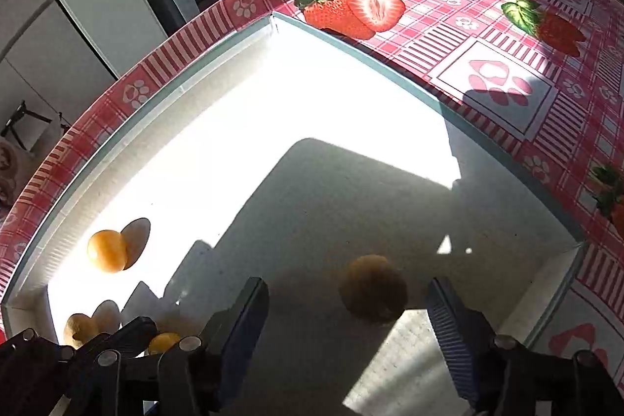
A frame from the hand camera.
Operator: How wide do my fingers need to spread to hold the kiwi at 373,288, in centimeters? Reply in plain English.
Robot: The physical width of the kiwi at 373,288 comes out to 2.9 cm.
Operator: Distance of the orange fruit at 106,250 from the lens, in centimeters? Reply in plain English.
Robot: The estimated depth of the orange fruit at 106,250 from the camera is 11.9 cm.
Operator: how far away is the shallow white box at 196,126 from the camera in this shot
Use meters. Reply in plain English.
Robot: Measured from the camera, the shallow white box at 196,126 is 0.162 m away.
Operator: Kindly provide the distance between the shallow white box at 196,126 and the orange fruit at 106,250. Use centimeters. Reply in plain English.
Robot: As the crow flies, the shallow white box at 196,126 to the orange fruit at 106,250 is 8.9 cm.
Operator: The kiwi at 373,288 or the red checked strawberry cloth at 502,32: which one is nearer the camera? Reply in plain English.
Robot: Looking at the kiwi at 373,288 and the red checked strawberry cloth at 502,32, what sits nearer the lens is the kiwi.
